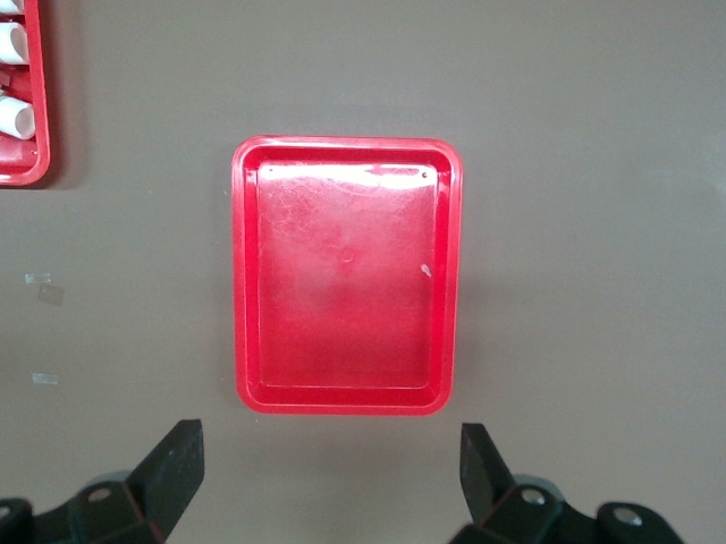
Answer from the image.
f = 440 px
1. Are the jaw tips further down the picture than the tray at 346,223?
Yes.
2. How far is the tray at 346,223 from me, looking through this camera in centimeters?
53.9 cm.
